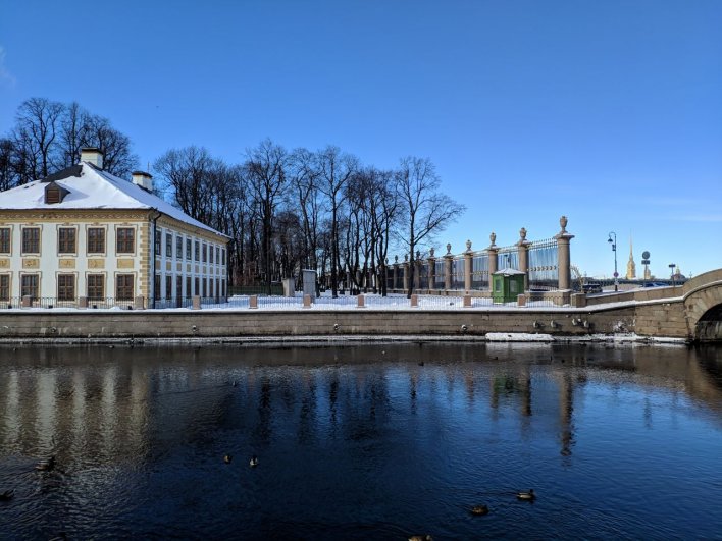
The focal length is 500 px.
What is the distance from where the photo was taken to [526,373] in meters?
19.8

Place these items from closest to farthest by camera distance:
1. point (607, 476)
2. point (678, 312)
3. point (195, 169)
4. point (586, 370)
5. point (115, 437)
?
point (607, 476), point (115, 437), point (586, 370), point (678, 312), point (195, 169)

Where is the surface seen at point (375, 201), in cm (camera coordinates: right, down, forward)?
(164, -769, 5594)

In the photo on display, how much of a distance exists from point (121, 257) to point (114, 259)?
51cm

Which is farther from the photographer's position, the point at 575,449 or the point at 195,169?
the point at 195,169

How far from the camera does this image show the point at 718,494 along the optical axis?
8.74 meters

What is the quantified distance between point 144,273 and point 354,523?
30651 mm

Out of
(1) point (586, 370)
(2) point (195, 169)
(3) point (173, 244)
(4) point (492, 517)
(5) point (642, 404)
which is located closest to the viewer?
(4) point (492, 517)

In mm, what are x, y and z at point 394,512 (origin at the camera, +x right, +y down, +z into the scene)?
(526, 3849, 8000)

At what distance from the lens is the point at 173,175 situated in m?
58.4

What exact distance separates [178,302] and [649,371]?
30.9m

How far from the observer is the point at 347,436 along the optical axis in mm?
11883

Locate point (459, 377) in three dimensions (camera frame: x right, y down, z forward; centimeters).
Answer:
(371, 404, 1902)

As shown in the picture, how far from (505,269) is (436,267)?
15306mm

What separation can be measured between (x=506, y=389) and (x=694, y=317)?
59.8 feet

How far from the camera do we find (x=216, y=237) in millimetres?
48094

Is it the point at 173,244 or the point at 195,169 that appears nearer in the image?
the point at 173,244

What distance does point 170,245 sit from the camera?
125ft

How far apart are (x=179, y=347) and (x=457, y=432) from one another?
20172mm

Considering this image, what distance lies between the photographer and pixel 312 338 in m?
30.6

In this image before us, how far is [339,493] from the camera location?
28.6ft

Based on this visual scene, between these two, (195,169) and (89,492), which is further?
(195,169)

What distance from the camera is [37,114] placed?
156ft
